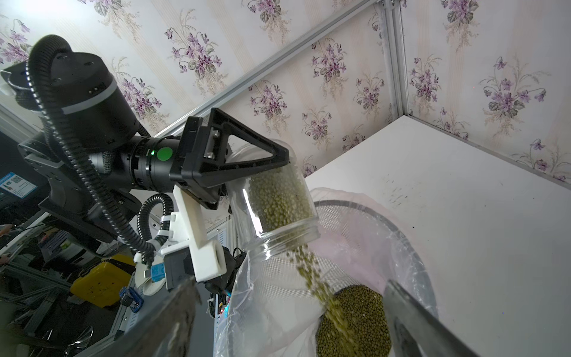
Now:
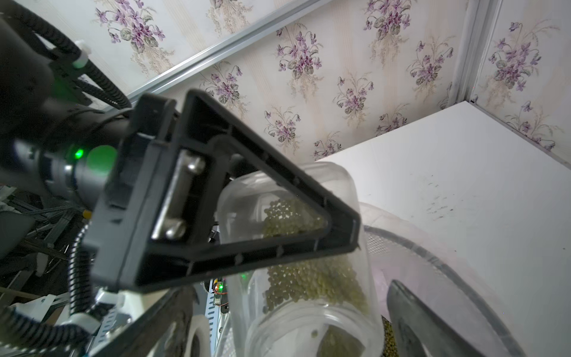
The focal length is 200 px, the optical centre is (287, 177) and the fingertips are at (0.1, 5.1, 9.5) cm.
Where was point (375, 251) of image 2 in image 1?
[332, 218]
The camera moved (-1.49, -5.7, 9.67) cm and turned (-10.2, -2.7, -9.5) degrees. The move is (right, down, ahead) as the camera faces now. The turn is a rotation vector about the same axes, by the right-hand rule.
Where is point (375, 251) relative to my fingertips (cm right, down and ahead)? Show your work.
Same point in image 1: (332, 218)
Lens distortion: small
Without the rotation = (332, 218) rotated by (10.2, 2.7, 9.5) degrees = (336, 190)
Disparity in y = 190 − 251 = -61 px
Pixels from centre = 190 − 177 = 13 px
Depth = (focal length × move down − pixels from centre × move ahead) / disparity = (200 × (-5.7) − 13 × 9.67) / (-61) = (-1140 − 125.71) / (-61) = -1265.71 / (-61) = 20.7 cm
Right of the camera ≈ 9.1 cm
Down from the camera ≈ 7.2 cm
Offset = (right, down, depth) − fingertips = (9.1, 7.2, 20.7) − (0.1, 5.1, 9.5) = (9.0, 2.1, 11.2) cm
Between the fingers? no
